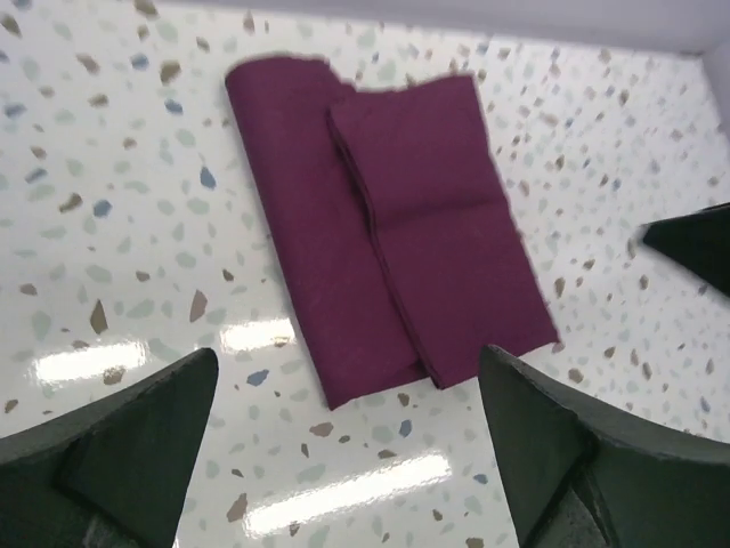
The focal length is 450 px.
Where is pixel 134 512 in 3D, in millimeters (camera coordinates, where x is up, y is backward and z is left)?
(-50, -93, 51)

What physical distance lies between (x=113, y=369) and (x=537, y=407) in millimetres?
343

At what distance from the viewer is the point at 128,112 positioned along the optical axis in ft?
1.267

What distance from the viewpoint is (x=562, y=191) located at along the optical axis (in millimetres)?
553

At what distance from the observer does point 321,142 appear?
0.416 meters

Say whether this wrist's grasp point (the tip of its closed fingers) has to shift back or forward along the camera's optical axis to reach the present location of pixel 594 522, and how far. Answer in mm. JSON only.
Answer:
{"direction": "back", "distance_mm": 74}

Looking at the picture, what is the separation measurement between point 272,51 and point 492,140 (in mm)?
266

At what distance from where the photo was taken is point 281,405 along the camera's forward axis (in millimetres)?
379

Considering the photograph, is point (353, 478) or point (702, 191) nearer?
point (353, 478)

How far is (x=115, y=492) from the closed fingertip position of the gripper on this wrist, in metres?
0.077

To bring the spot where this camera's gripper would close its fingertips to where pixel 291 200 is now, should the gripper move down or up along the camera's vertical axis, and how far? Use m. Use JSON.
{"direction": "up", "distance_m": 0.093}

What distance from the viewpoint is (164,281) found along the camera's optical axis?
36.8cm

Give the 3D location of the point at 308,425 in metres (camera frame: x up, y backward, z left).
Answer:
(-0.128, -0.384, 0.055)

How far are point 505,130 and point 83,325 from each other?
0.486 meters

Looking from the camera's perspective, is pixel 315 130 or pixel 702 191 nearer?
pixel 315 130

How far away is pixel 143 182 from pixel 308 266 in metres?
0.159

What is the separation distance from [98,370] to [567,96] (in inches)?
24.56

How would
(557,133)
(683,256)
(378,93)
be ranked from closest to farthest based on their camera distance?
1. (683,256)
2. (378,93)
3. (557,133)

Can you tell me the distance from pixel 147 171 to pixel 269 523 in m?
0.311

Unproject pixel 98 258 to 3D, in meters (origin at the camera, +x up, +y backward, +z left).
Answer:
(0.015, -0.354, 0.220)

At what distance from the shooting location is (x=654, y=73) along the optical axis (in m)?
0.678

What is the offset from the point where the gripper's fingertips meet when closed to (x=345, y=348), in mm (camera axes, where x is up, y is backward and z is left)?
(-37, -238, 16)

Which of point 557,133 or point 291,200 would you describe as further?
point 557,133

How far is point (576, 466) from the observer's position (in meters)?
0.080

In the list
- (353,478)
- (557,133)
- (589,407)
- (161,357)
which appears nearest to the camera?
(589,407)

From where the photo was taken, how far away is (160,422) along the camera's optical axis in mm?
105

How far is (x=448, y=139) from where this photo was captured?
18.18 inches
